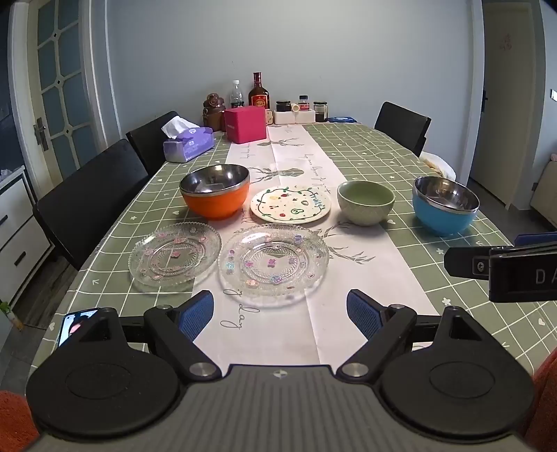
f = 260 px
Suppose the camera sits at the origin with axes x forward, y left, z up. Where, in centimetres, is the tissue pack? 72.7, 28.0, 28.0
